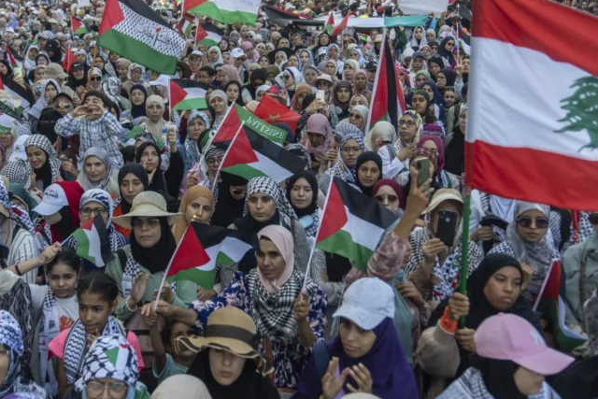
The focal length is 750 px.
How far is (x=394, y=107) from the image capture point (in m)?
7.06

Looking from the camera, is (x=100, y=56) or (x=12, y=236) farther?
(x=100, y=56)

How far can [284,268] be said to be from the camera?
3.84m

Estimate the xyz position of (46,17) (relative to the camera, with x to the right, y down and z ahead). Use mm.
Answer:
(-7783, -5613, 22217)

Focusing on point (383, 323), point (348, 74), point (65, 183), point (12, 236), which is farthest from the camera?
point (348, 74)

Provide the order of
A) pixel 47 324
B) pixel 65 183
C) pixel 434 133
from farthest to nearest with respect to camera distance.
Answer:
pixel 434 133
pixel 65 183
pixel 47 324

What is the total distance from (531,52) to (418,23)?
35.0ft

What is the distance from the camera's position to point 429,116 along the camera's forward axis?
27.6ft

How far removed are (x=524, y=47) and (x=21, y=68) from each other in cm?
1069

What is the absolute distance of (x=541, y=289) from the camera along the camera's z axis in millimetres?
4154

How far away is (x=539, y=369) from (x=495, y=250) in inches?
59.4

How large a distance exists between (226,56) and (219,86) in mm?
3521

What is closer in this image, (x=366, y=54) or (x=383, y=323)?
(x=383, y=323)

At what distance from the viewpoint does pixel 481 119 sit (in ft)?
10.7

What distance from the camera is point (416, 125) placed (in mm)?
6946

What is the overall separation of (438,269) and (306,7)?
2266cm

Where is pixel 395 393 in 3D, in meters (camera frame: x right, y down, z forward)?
(0.39, 0.79, 3.10)

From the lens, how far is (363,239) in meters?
4.17

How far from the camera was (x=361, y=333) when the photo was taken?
3.11 metres

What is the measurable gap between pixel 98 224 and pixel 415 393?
2.20 meters

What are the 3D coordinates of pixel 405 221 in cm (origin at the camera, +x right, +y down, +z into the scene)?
(50, 10, 359)

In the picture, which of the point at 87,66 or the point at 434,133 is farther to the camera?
the point at 87,66

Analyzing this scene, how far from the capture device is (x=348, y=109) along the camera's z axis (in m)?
8.91
